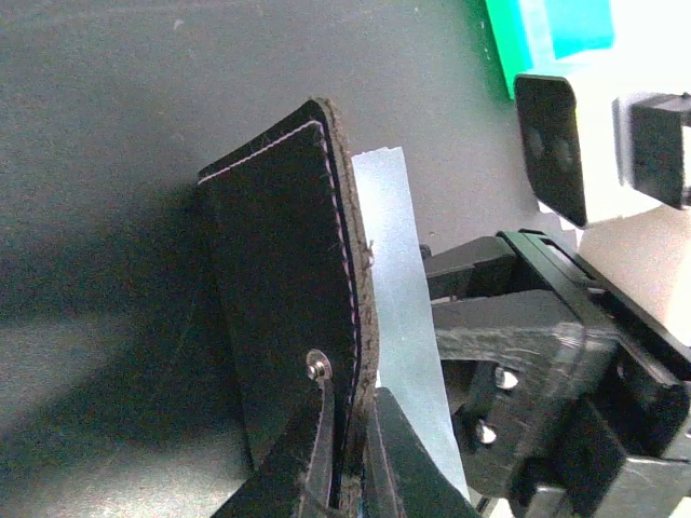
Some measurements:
Along the optical axis, what's the offset from the snap stud near (315, 367) to point (474, 201)? Use cm.
Something like 21.3 centimetres.
Based on this photo, what's the distance between the snap stud near (315, 367) and point (474, 201)? Use cm.
Best guess: 24.5 centimetres.
Estimate, in the real 3D scene, the distance from the card holder near (279, 286) to point (512, 358). Use cm.
It's about 6.4 centimetres.
whether point (563, 41) is farther from the viewer than point (86, 106)
yes
Does the card holder near (279, 286) fall at a range of less than 20 centimetres from the camera?
yes
How far do you reckon point (181, 289) is from point (86, 106)? Use cm.
Approximately 5.6 centimetres.
From the camera's point of view, which is nearer: point (181, 289) or point (34, 131)?
Point (34, 131), I think.
